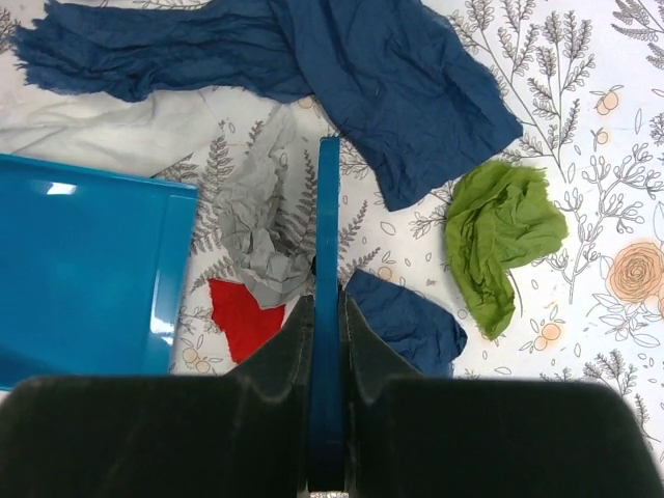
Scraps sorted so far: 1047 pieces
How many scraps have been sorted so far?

1047 pieces

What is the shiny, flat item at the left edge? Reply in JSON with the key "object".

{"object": "blue tray"}

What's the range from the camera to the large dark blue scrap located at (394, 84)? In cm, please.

Roughly 20.0 cm

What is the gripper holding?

The gripper doesn't appear to be holding anything.

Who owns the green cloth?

I can't tell from the photo who owns it.

